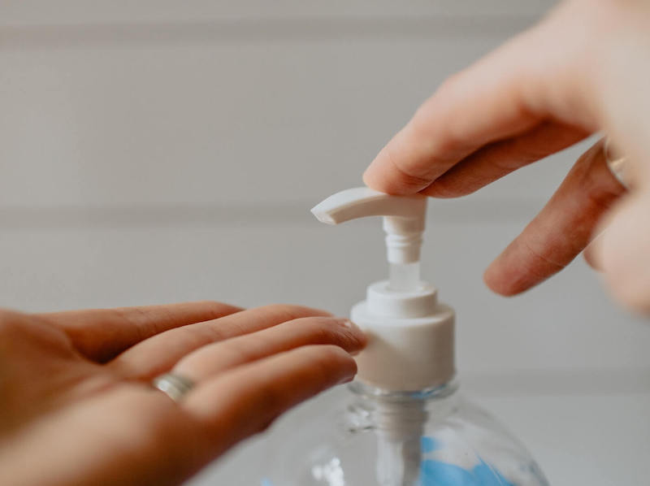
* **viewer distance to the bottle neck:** 12.2 inches
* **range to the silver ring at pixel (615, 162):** 11.1 inches
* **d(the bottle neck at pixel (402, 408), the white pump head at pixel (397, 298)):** 1.5 inches
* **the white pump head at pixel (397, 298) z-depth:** 11.6 inches
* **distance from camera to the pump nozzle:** 11.5 inches
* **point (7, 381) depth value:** 9.7 inches
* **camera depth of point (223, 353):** 9.9 inches
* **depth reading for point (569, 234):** 11.8 inches
